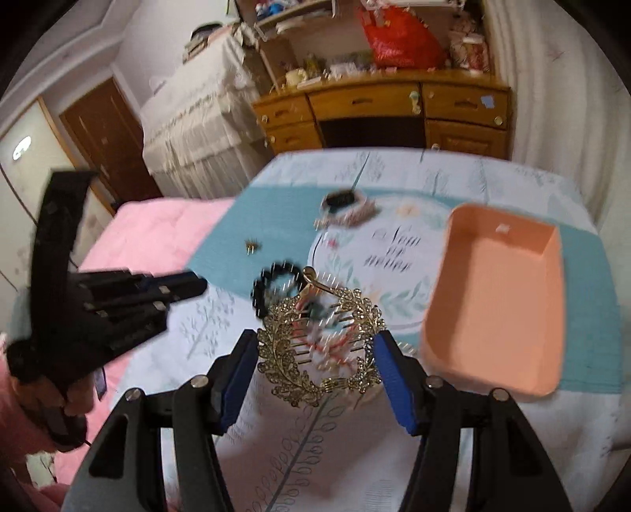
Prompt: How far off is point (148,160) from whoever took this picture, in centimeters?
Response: roughly 172.0 centimeters

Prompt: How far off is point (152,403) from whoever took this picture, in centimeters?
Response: roughly 6.1 centimeters

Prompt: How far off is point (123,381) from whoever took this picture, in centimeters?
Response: roughly 27.3 centimeters

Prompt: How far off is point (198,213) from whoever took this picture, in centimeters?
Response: roughly 77.7 centimeters

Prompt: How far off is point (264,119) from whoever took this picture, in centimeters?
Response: roughly 106.1 centimeters

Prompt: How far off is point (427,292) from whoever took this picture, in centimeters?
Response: roughly 22.5 centimeters

